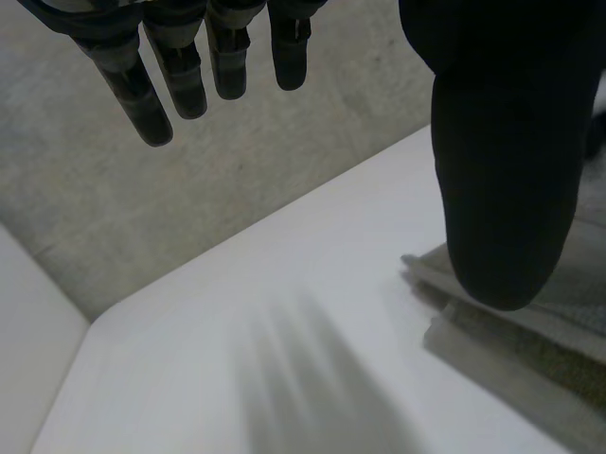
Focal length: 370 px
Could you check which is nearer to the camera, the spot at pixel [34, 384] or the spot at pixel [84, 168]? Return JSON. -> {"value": "spot at pixel [34, 384]"}
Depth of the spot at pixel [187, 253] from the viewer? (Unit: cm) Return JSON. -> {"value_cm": 65.7}
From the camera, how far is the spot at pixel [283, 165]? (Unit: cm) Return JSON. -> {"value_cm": 66.5}
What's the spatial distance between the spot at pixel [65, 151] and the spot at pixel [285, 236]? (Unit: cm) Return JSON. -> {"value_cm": 35.9}
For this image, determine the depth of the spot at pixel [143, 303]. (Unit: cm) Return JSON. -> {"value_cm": 59.8}
